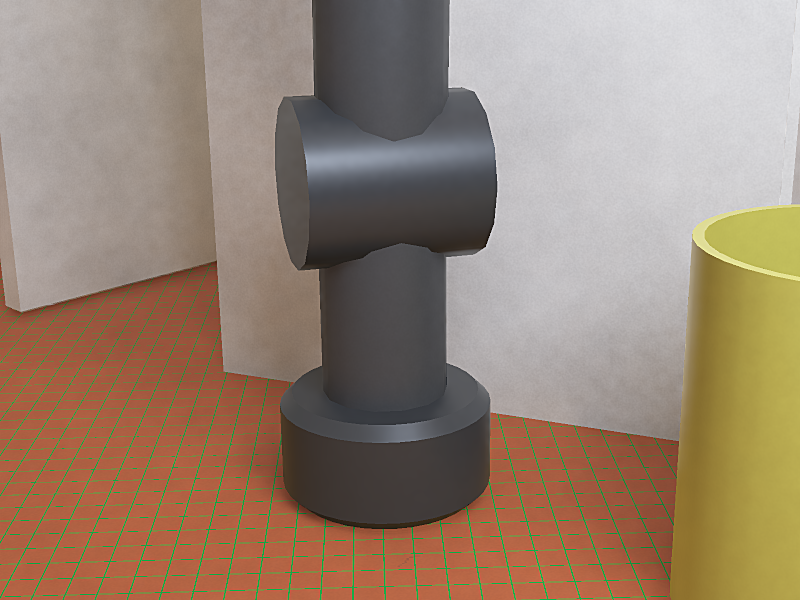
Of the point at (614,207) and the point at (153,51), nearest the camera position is the point at (614,207).
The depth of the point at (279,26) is 447 mm.
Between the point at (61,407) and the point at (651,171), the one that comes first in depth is the point at (651,171).
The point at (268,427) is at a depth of 447 mm.
